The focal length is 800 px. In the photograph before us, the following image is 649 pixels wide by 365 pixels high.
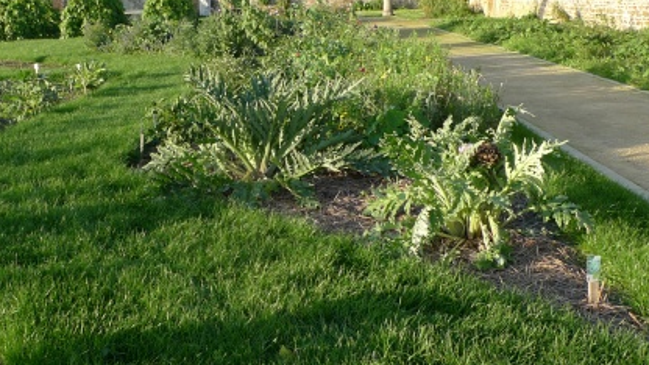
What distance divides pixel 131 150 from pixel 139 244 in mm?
2236

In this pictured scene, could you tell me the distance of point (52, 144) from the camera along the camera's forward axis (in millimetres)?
6478

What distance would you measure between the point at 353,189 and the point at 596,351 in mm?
2486

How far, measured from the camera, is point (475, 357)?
9.97 ft

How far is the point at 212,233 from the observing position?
4.30m

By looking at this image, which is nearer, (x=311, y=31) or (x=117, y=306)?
(x=117, y=306)

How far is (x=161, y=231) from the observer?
4278mm

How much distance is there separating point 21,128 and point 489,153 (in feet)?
15.8

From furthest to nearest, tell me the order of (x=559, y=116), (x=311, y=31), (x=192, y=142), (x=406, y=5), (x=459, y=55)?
(x=406, y=5) → (x=459, y=55) → (x=311, y=31) → (x=559, y=116) → (x=192, y=142)

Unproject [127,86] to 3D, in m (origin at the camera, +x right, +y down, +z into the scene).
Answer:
(-2.52, -1.22, 10.00)

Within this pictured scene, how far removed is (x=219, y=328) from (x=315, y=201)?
69.6 inches

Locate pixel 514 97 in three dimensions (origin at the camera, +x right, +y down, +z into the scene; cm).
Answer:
(226, -102, 976)

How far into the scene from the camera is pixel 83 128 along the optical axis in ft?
23.5

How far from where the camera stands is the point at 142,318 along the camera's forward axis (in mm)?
3212

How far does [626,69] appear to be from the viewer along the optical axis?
1135 cm

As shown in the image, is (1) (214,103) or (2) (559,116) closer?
(1) (214,103)

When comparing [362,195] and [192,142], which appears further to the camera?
[192,142]

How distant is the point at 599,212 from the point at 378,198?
1.31m

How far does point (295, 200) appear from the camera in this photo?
5110mm

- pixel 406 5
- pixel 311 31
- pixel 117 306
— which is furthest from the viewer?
pixel 406 5

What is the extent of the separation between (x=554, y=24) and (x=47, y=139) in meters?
13.7

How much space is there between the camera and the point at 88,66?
11.3 meters

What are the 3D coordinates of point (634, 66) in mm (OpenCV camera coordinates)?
(4285, -1618, 11400)
